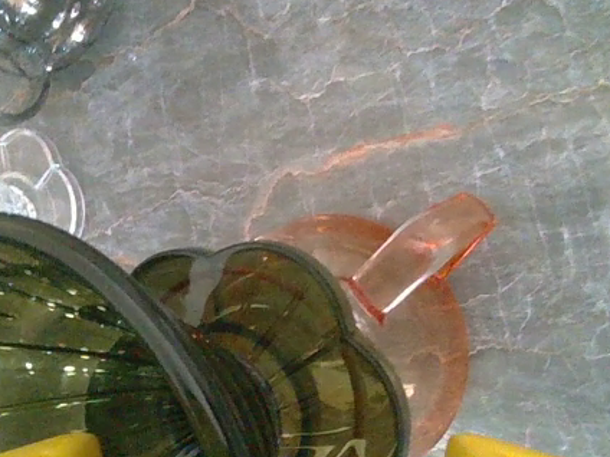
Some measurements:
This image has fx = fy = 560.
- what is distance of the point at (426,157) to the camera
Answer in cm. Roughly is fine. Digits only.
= 22
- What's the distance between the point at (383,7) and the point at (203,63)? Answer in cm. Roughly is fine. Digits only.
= 9
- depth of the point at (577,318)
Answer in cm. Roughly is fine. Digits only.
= 20
